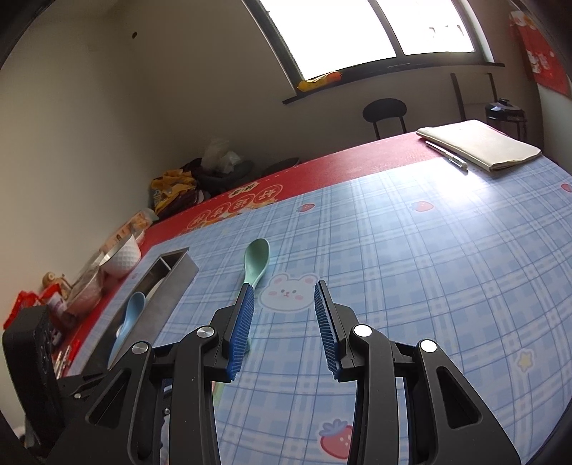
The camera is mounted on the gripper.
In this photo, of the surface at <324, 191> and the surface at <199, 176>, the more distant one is the surface at <199, 176>.
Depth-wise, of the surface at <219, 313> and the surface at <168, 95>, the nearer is the surface at <219, 313>.
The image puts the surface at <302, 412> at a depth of 4.5 in.
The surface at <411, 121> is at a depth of 37.5 in.
